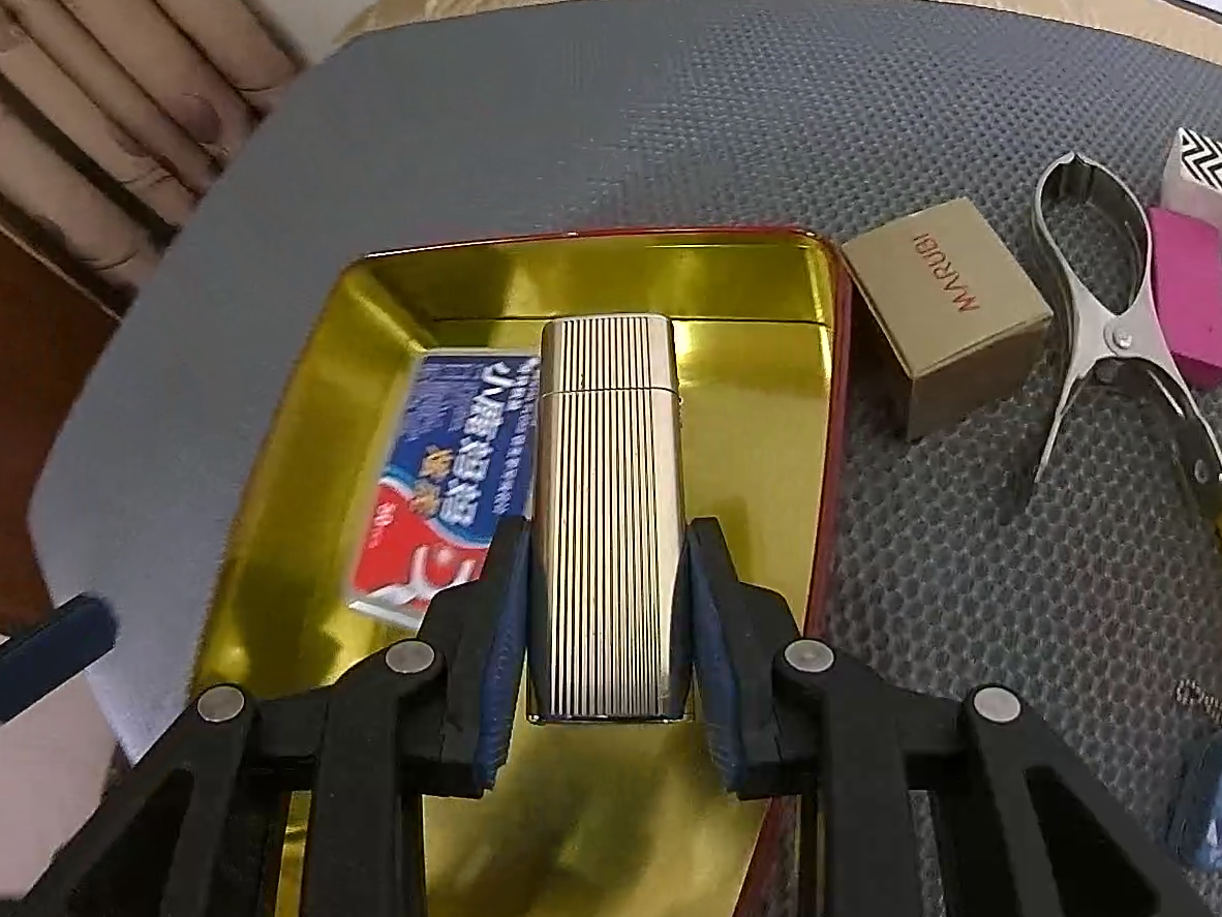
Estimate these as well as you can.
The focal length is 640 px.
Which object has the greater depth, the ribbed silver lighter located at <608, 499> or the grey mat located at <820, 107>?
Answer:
The grey mat
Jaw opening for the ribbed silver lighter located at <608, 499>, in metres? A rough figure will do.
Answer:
0.03 metres
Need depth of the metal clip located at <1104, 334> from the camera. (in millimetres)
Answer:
139 millimetres
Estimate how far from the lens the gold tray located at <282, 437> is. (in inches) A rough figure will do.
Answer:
8 inches
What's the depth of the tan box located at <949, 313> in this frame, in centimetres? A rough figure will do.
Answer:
14 centimetres
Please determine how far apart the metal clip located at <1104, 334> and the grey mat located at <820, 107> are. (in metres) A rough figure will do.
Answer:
0.16 metres
